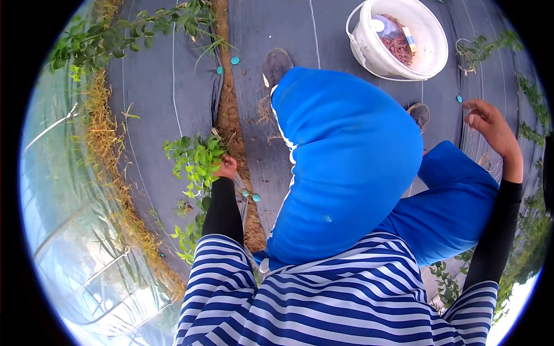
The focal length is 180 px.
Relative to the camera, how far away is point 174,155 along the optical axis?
442 mm

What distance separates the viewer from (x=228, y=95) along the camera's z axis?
1.802 ft

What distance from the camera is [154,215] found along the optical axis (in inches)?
31.41

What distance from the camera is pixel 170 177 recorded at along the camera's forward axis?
0.697 m

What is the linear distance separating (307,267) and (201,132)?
587 mm

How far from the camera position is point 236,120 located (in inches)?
23.58

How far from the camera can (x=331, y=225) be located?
187 mm

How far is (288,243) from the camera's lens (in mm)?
270

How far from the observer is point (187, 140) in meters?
0.461

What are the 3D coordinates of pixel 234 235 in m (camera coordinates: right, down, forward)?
(-0.123, 0.133, 0.369)

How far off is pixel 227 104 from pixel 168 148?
26.2cm

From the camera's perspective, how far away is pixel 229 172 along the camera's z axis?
1.692 ft

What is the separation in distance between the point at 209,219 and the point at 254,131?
340 mm

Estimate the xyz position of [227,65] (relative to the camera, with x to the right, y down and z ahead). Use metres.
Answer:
(-0.216, -0.391, 0.506)

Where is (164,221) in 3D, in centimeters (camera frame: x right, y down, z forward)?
(-69.4, 25.0, 79.1)

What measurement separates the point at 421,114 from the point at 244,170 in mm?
694
